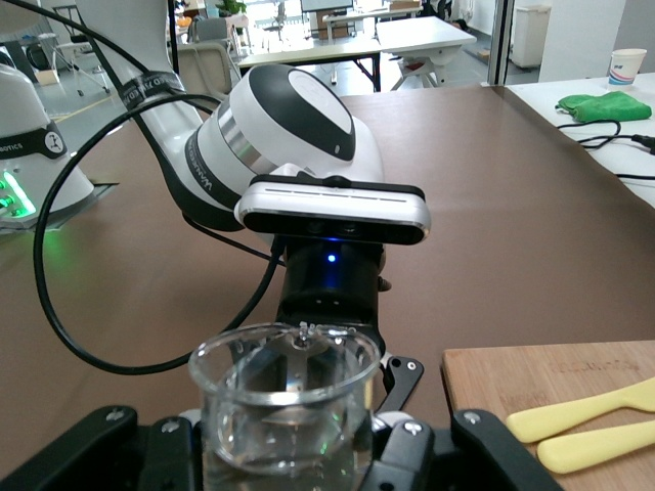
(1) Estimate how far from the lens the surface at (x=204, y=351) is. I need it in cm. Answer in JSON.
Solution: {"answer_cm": 12.1}
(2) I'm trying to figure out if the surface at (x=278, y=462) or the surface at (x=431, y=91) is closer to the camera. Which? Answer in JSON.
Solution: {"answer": "surface at (x=278, y=462)"}
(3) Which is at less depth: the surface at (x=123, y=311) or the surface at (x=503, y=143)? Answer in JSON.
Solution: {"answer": "surface at (x=123, y=311)"}
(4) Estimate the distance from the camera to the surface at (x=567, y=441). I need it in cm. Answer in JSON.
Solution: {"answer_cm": 26.9}
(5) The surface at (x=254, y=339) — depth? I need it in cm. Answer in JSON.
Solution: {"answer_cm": 13.4}
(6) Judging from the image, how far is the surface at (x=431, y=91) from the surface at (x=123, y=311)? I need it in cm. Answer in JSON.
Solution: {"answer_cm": 107.9}
